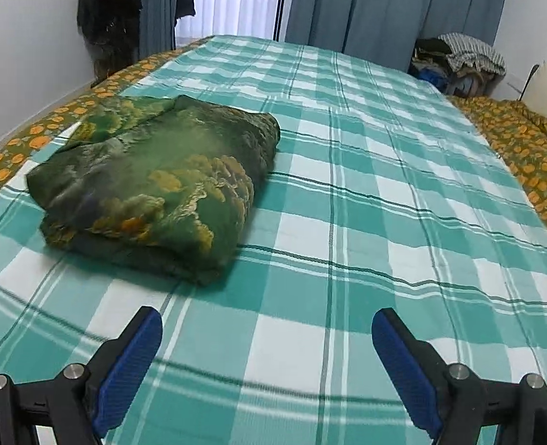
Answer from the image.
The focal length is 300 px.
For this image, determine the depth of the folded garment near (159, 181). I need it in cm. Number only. 29.6
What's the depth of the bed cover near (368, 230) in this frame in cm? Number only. 42.0
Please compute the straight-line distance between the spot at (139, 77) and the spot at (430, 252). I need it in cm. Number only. 90.3
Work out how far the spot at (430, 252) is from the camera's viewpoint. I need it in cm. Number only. 40.4
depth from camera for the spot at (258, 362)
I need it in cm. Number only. 25.9
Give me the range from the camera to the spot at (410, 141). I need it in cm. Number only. 70.4
